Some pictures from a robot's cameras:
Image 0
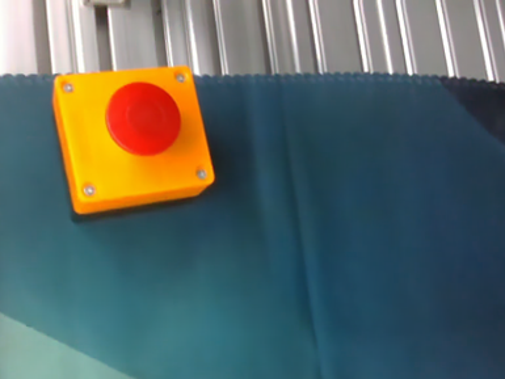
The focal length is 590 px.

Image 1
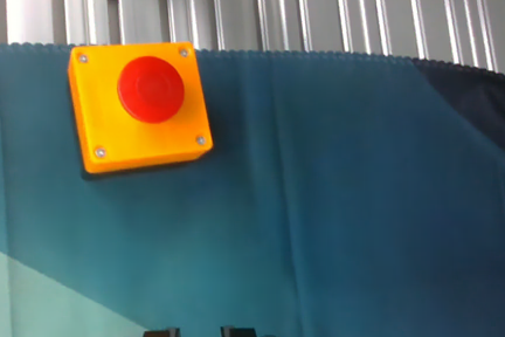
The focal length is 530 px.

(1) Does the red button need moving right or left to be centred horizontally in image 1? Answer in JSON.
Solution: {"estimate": "right"}
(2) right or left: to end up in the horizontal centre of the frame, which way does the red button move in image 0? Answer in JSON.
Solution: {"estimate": "right"}
